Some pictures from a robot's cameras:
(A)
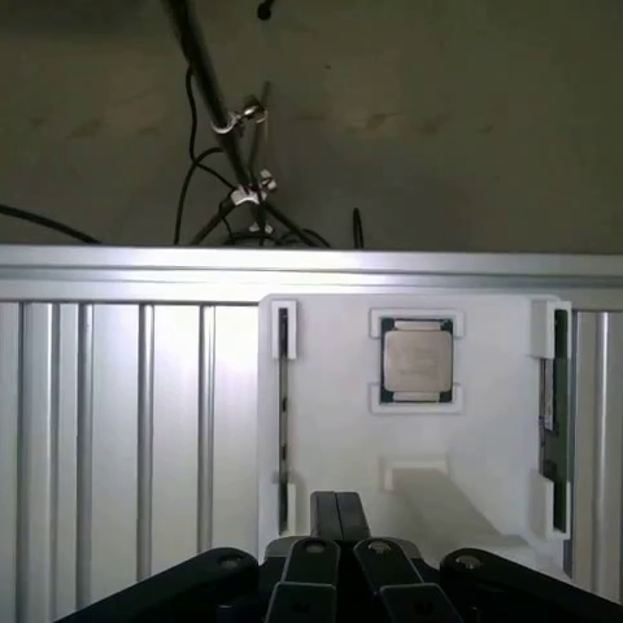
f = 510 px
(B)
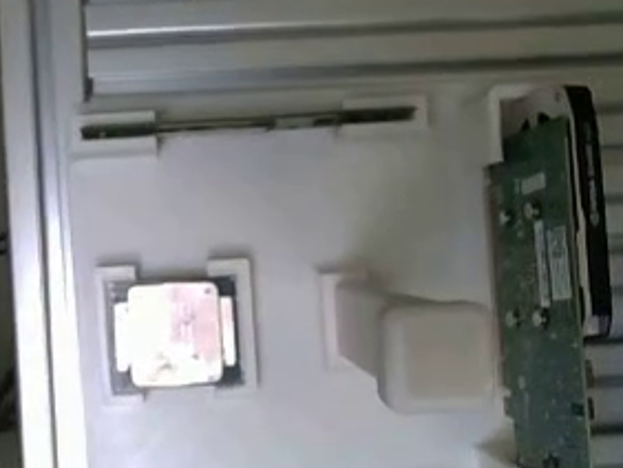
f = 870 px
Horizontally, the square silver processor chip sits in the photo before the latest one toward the right.
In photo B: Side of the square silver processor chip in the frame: left.
